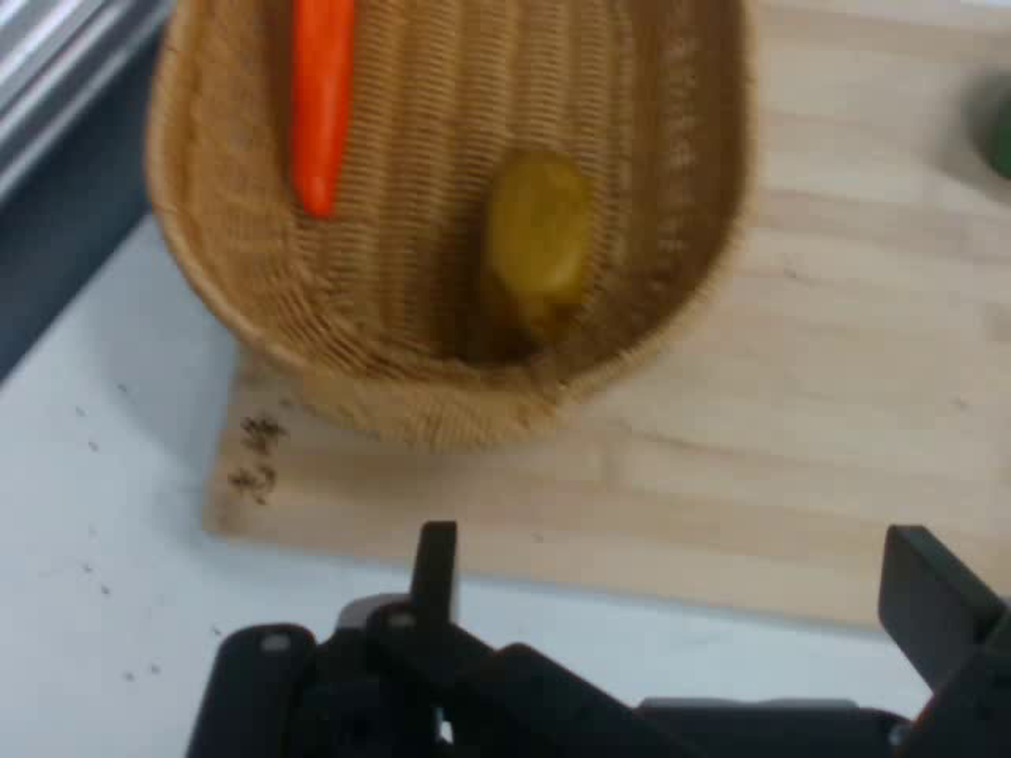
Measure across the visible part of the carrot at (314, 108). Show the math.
Actual size: about 2.6 cm
Opposite edges: (292, 108), (349, 109)
Apparent size = sqrt((349 - 292)^2 + (109 - 108)^2) = 57 px
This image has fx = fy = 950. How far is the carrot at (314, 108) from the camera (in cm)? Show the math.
Distance = focal length * actual size / apparent size = 950 * 2.6 / 57 = 43.3 cm
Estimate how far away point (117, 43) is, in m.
0.490
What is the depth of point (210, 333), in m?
0.449
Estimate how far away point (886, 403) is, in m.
0.449
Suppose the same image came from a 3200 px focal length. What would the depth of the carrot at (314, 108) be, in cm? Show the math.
Distance = focal length * actual size / apparent size = 3200 * 2.6 / 57 = 146.0 cm
